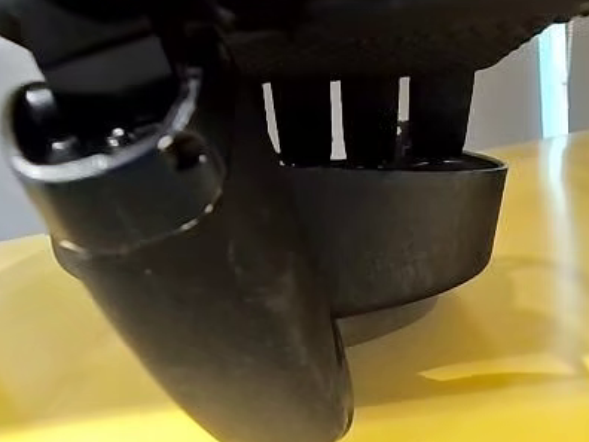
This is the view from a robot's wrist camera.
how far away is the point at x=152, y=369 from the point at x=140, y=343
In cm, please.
0.6 centimeters
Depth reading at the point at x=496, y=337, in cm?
11.8 centimeters
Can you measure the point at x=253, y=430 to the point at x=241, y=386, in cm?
1.1 centimeters
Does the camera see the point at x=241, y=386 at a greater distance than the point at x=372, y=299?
no
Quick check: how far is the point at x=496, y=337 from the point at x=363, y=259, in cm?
5.7 centimeters
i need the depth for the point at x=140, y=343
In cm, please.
6.4 centimeters
